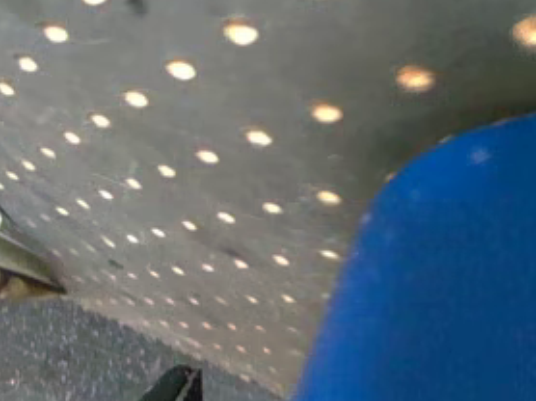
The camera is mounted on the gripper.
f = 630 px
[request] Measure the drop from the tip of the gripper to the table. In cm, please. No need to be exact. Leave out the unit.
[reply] 20
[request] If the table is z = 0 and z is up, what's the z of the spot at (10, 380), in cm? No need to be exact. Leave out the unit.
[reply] 0
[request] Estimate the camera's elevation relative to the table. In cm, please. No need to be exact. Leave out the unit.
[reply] 30
